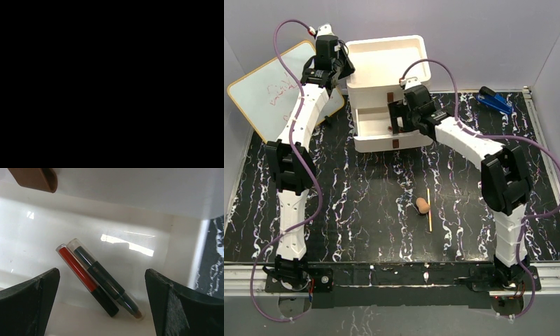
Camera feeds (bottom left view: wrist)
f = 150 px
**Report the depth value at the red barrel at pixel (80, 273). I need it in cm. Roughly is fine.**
Around 18 cm

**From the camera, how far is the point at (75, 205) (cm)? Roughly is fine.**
Around 19 cm

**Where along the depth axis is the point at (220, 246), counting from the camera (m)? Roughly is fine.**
Around 0.27 m

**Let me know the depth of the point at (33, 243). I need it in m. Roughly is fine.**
Around 0.19 m

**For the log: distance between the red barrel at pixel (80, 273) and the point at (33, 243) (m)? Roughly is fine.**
Around 0.07 m

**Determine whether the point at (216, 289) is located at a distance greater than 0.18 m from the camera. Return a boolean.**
True

